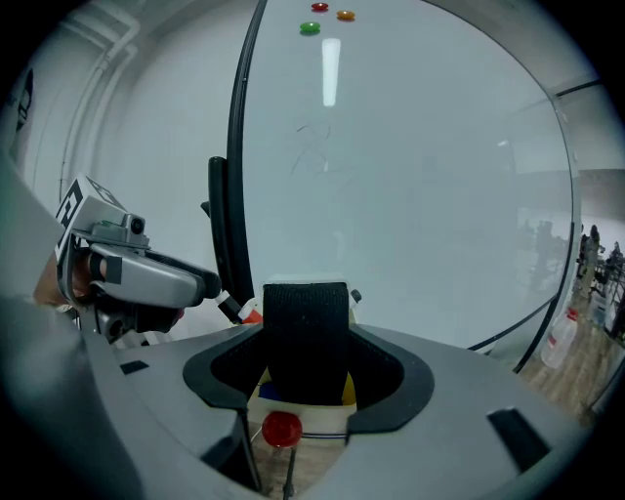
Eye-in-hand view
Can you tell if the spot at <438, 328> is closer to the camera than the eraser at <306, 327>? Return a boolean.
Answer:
False
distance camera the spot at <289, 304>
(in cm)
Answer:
8.9 centimeters.
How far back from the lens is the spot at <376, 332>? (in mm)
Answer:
81 millimeters.
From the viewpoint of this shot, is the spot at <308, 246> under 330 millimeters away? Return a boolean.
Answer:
True
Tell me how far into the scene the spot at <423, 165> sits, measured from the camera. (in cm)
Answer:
12.5 centimeters.
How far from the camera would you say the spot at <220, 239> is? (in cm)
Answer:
14.9 centimeters.
